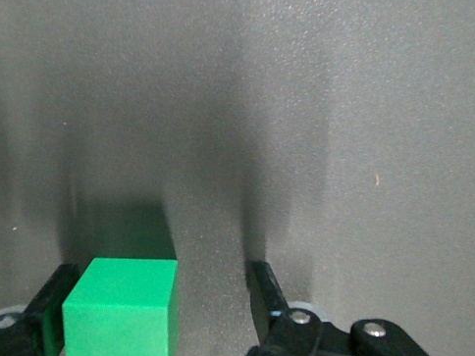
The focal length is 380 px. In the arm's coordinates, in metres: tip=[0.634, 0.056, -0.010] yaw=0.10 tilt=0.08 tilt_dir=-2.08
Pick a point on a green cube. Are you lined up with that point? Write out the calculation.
Green cube: pixel (120, 309)
Where the gripper would land: (165, 295)
Gap right in the image: about -0.009 m
Gap up in the image: about 0.017 m (measured in the arm's xy plane; from this camera angle, the point appears below the landing spot)
Image right, in the arm's axes = (cos(yaw), sin(yaw)) = (cos(0.10), sin(0.10)) = (0.995, 0.100)
Image up, in the arm's axes = (-sin(yaw), cos(yaw)) = (-0.100, 0.995)
Move = gap right * image right + gap up * image up = -0.009 * (0.995, 0.100) + 0.017 * (-0.100, 0.995) = (-0.011, 0.016) m
Target = tip + move = (0.634, 0.056) + (-0.011, 0.016) = (0.623, 0.072) m
Distance to move = sqrt((-0.011)^2 + 0.016^2) = 0.019 m
Lined up (within 0.02 m)? 0.019 < 0.02, so yes
